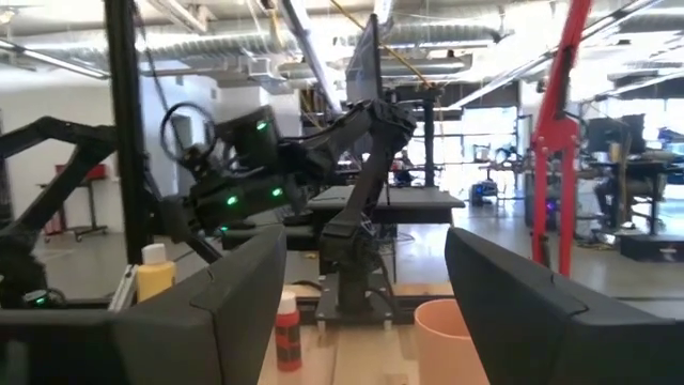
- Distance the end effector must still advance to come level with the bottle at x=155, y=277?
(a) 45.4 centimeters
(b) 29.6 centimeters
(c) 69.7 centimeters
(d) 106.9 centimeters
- (b) 29.6 centimeters
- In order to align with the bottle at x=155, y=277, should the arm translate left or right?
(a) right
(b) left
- (b) left
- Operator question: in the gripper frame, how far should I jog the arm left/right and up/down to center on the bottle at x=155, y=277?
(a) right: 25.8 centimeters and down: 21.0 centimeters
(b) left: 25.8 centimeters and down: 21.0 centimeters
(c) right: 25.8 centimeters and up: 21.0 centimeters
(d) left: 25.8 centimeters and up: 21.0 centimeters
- (b) left: 25.8 centimeters and down: 21.0 centimeters
